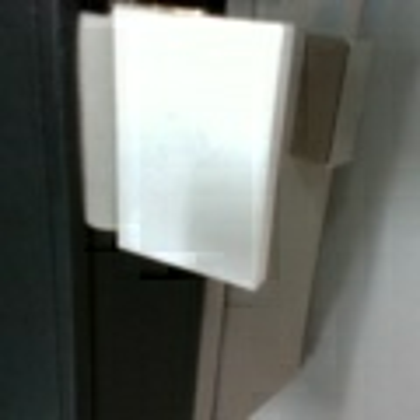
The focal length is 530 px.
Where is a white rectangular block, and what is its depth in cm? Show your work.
Position in the image: (204, 106)
Endpoints: (179, 262), (207, 19)
Size in the image = √((207 − 179)² + (262 − 19)²) = 245 px
True size ≈ 4.2 cm
Depth = focal length × true size ÷ size in the image = 530 × 4.2 ÷ 245 = 9.1 cm
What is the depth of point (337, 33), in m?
0.162
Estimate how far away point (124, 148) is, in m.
0.096
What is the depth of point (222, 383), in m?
0.180
